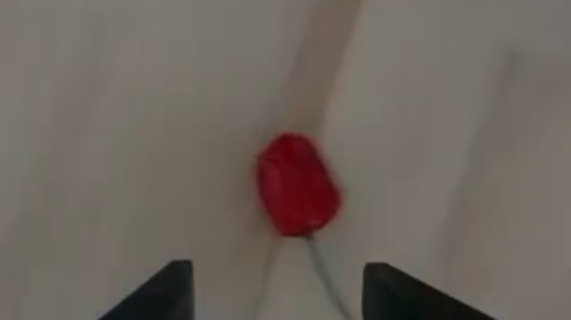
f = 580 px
Q: Which object, the surface at x=477, y=18 or the surface at x=61, y=136, has more distance to the camera?
A: The surface at x=477, y=18.
Q: Depth estimate for the surface at x=478, y=84, please.
A: 18.1 cm.
Q: What's the spatial distance between the surface at x=478, y=84 and the surface at x=439, y=220?
A: 4.2 cm.
Q: What distance separates the surface at x=172, y=111 from the camera?
A: 16.3 cm.
Q: I want to know how far the surface at x=326, y=247 is from the camera.
A: 17.4 cm.
